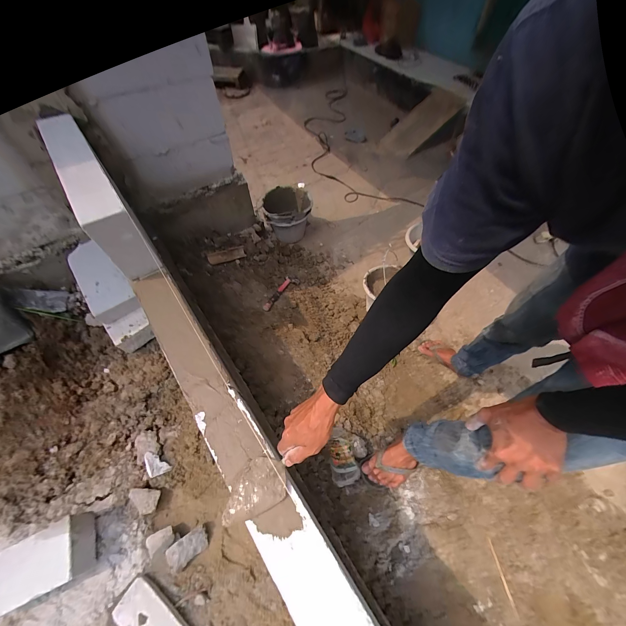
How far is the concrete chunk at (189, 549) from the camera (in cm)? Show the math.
Endpoints: (167, 564), (206, 530)
Physical span ≈ 12.5 cm
Span in pixels = √((206 − 167)² + (564 − 530)²) = 52 px
Focal length ≈ 260 px
Distance from the camera = focal length × physical span ÷ span in pixels = 260 × 12.5 ÷ 52 = 62.5 cm
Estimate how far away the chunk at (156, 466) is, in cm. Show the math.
Endpoints: (144, 466), (171, 466)
Physical span ≈ 7.4 cm
Span in pixels = 171 − 144 = 27 px
Distance from the camera = focal length × physical span ÷ span in pixels = 260 × 7.4 ÷ 27 = 71.3 cm
